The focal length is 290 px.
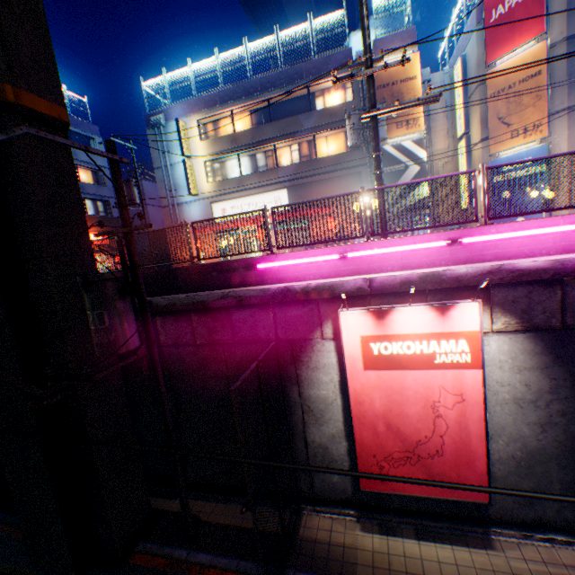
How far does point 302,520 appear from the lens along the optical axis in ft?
25.1

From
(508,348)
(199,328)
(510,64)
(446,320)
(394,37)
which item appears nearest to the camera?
(446,320)

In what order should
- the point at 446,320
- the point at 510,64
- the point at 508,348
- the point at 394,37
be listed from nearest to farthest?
the point at 446,320 < the point at 508,348 < the point at 510,64 < the point at 394,37

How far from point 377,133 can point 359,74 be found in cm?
145

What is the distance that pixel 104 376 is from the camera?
7.29m

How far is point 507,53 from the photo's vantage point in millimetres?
14789

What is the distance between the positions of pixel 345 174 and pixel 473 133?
792cm

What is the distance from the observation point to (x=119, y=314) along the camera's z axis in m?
5.66

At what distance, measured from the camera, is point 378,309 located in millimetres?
6000

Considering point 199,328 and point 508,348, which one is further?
point 199,328

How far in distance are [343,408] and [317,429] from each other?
100cm

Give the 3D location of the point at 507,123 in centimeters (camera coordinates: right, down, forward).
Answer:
(1172, -875, 1534)

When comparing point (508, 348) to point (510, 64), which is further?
point (510, 64)

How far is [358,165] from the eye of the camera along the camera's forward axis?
61.5ft

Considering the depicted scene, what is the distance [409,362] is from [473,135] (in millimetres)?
18180

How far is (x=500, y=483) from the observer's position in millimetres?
6562

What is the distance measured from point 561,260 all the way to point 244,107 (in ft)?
68.6

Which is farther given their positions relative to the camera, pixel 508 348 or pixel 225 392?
pixel 225 392

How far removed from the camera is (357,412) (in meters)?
6.51

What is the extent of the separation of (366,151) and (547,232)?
12526 mm

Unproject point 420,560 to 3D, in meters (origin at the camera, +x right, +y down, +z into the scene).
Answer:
(2.95, 6.03, 6.36)

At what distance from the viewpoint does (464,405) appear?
586 cm

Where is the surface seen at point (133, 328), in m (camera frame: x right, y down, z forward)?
(-3.17, 0.84, 5.92)
